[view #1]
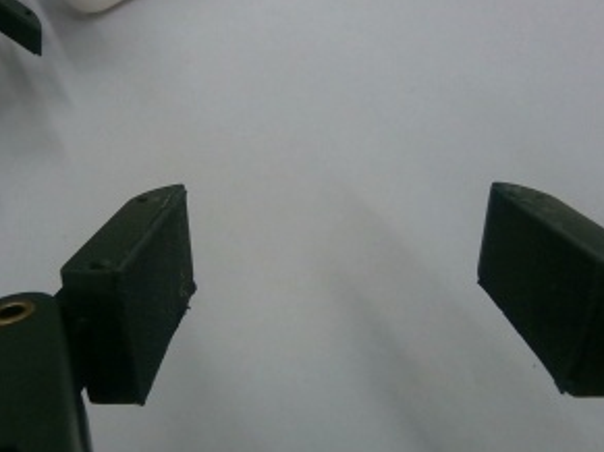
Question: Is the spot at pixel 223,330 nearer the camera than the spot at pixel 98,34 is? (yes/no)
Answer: Yes

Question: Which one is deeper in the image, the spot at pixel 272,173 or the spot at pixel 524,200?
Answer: spot at pixel 272,173

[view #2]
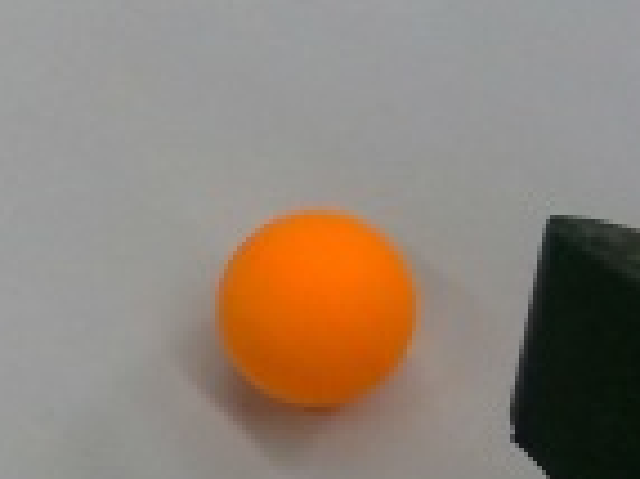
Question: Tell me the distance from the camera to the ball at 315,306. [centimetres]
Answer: 19.7

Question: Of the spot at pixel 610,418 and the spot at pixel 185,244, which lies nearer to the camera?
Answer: spot at pixel 610,418

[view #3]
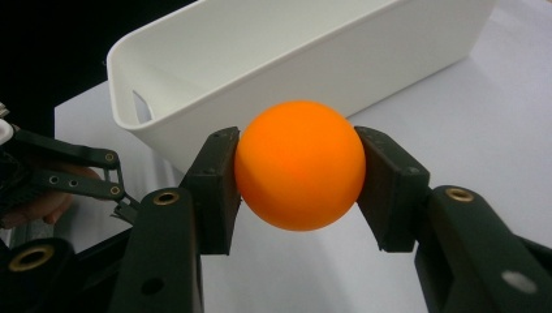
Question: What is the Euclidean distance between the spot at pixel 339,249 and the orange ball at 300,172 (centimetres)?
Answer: 13.6

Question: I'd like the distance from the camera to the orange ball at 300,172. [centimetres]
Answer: 7.4

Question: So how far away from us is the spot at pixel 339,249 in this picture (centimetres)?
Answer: 19.1

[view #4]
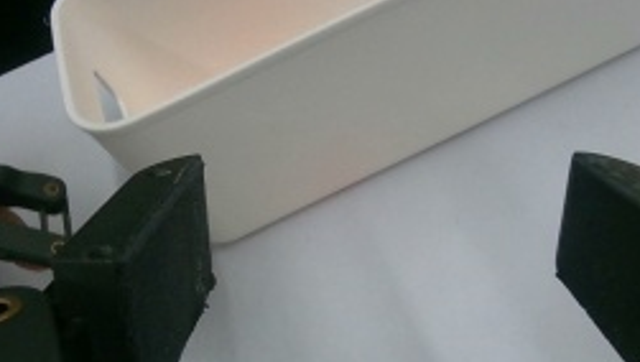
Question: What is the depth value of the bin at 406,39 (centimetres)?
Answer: 20.2

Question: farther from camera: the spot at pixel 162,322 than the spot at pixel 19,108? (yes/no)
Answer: No

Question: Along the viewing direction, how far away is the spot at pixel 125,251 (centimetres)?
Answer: 7.2

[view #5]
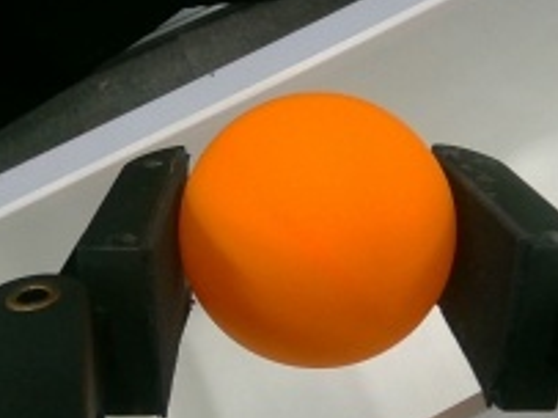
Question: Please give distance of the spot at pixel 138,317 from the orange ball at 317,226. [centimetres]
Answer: 2.6

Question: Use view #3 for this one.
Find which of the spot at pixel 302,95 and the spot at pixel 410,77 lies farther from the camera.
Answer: spot at pixel 410,77

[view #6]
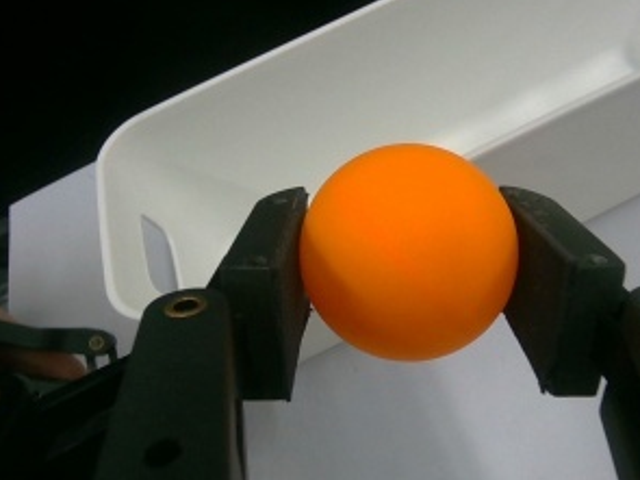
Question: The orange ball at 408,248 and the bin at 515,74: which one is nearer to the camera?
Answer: orange ball

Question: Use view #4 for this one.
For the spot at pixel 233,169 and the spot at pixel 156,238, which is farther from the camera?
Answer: spot at pixel 233,169

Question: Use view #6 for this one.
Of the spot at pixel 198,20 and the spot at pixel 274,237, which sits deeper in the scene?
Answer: spot at pixel 198,20

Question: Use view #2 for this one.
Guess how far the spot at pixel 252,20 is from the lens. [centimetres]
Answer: 28.5

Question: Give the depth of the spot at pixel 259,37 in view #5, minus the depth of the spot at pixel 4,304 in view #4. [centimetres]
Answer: 108.1

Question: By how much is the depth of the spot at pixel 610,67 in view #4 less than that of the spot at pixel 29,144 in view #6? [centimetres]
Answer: 85.5

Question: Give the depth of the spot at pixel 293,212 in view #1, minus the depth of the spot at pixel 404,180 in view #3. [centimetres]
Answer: 13.0

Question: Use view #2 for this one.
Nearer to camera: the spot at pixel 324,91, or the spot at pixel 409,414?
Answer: spot at pixel 409,414

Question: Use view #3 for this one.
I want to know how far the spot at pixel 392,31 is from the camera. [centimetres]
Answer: 18.1

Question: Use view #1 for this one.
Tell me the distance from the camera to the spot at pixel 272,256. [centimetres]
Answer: 19.3

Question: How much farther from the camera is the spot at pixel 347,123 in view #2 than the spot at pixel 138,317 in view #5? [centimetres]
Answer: 18.9

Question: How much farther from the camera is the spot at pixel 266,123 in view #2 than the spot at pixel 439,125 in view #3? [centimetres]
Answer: 4.3

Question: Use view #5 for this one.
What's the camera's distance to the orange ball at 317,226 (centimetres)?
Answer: 7.9

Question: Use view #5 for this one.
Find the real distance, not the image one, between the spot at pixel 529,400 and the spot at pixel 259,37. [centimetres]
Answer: 113.3

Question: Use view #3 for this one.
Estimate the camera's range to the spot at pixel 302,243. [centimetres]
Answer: 19.9

